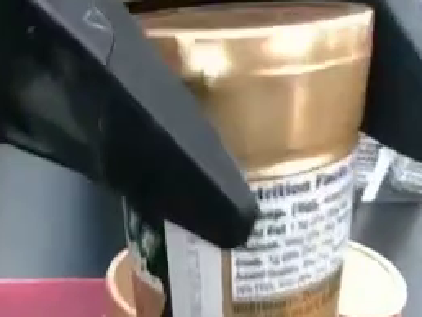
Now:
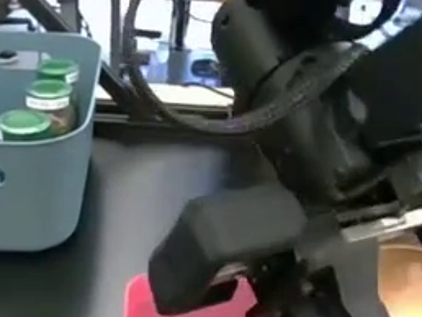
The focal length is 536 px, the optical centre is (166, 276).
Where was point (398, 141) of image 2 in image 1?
moved
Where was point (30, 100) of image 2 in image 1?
out of view
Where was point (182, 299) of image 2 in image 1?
moved
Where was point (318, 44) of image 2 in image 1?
out of view
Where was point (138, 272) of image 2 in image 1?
out of view
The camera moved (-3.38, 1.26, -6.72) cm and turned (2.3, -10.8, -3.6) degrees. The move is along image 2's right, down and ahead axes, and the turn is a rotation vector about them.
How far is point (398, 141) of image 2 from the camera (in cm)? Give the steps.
Same point in image 1: it moved, so can't triangulate
Estimated depth ~ 19.1 cm
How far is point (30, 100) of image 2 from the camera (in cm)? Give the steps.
Same point in image 1: out of view, so can't triangulate
Estimated depth ~ 49.9 cm
